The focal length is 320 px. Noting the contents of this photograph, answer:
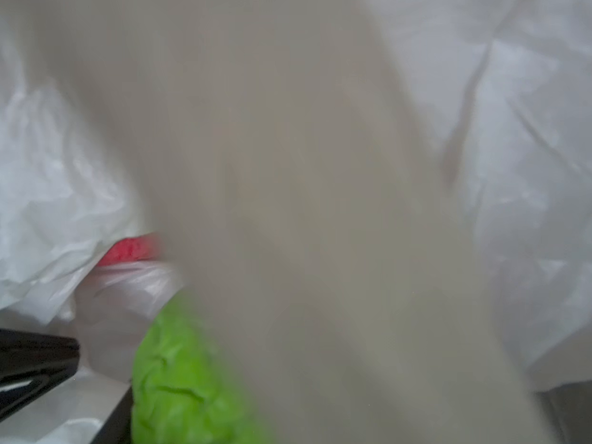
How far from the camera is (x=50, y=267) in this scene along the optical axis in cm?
12.1

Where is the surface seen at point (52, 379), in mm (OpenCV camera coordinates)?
(-104, 63, 123)

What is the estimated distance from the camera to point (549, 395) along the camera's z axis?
230mm

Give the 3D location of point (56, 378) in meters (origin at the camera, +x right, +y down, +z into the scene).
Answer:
(-0.103, 0.063, 0.124)

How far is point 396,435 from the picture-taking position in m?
0.16

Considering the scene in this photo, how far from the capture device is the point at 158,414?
0.07 metres

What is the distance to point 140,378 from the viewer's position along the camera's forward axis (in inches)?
2.79

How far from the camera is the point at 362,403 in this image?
0.16 meters

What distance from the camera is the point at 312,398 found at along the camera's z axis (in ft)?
0.52

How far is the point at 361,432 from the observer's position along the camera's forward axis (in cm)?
7.6

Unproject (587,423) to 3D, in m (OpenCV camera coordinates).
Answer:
(0.172, 0.113, 0.232)

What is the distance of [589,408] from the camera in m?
0.23
